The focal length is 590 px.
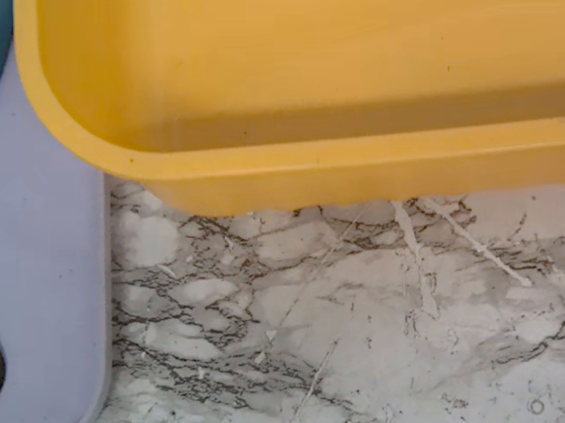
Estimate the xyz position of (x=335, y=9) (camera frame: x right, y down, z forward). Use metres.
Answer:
(0.025, -0.079, 0.278)

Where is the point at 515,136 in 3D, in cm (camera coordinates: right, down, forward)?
(6.8, -1.9, 17.2)

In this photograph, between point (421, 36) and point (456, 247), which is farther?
point (421, 36)

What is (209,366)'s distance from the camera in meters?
0.23

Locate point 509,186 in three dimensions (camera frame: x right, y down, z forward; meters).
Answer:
(0.091, -0.008, 0.233)

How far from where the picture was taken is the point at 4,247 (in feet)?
0.86

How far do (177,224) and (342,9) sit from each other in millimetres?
114

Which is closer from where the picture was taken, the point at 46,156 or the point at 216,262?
the point at 216,262

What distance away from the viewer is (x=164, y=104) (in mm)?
275

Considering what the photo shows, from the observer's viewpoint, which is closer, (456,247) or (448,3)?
(456,247)

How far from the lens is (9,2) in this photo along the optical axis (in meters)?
0.30

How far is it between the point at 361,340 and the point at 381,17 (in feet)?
0.44

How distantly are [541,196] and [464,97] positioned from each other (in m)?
0.05

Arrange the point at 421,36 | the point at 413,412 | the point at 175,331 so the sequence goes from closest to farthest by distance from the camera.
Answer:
1. the point at 413,412
2. the point at 175,331
3. the point at 421,36

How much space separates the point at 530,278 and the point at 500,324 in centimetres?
2.1

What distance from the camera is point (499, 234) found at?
0.761 feet

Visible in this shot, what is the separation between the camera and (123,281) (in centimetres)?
25.0

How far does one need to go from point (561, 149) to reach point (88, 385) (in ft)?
0.62

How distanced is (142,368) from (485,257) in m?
0.14

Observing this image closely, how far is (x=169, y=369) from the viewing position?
23.4cm

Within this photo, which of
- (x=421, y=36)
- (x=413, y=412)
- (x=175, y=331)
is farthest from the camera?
(x=421, y=36)

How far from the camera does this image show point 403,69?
0.865 ft

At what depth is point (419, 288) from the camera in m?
0.23
